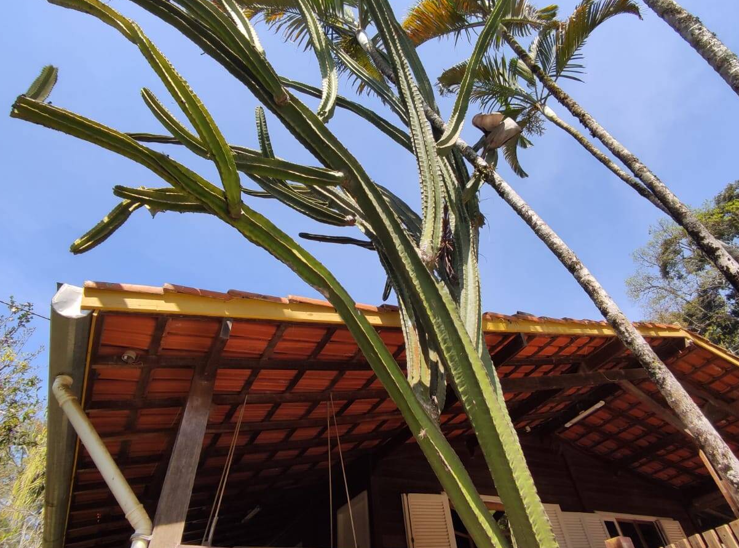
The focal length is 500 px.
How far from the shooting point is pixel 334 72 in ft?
10.6

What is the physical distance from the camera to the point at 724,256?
3.84 meters

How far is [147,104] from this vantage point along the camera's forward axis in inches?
89.1

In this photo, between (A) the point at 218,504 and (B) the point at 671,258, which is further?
(B) the point at 671,258

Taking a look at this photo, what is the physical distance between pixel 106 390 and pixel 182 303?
1.11 m

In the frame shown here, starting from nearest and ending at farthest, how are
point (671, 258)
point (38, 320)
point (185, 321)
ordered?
point (185, 321), point (38, 320), point (671, 258)

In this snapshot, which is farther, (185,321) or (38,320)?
(38,320)

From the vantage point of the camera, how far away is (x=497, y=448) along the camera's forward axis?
174 centimetres

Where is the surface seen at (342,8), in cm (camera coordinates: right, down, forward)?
(-30, -303, 565)

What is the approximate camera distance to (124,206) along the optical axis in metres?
2.69

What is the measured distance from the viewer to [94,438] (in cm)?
285

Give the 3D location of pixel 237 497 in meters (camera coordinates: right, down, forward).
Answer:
(-1.62, 2.76, 6.23)

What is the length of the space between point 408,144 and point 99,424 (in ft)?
10.3

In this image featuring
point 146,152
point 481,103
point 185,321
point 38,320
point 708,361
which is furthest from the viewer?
point 38,320

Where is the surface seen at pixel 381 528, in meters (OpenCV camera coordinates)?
(0.14, 2.85, 5.61)

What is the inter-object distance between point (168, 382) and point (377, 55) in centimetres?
388

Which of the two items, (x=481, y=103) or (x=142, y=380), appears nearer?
(x=142, y=380)

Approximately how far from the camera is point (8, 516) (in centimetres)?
1307

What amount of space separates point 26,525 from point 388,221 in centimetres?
1611

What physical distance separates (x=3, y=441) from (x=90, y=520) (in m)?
6.69

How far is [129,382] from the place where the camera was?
341 centimetres

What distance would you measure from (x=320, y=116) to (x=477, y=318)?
1.56 meters

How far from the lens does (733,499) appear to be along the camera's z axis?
3345mm
